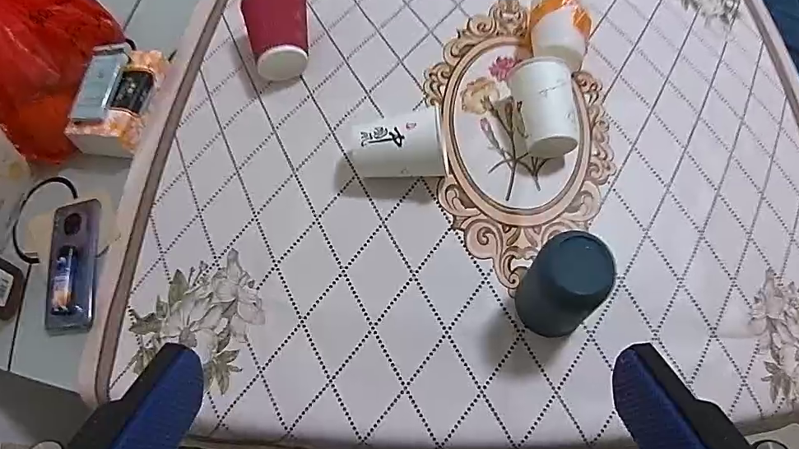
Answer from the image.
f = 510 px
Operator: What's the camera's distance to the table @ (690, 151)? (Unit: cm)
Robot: It's about 51.7 centimeters away.
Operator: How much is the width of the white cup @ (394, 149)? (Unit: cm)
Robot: 5.8 centimeters
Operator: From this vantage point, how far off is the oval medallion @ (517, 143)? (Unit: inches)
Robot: I'd estimate 20.9 inches.
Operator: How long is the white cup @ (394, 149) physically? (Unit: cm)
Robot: Around 9.4 centimeters, longest side.
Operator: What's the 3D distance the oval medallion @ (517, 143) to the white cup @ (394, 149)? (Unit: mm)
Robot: I get 145 millimeters.
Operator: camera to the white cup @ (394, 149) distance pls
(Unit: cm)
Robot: 47.3 centimeters, roughly.
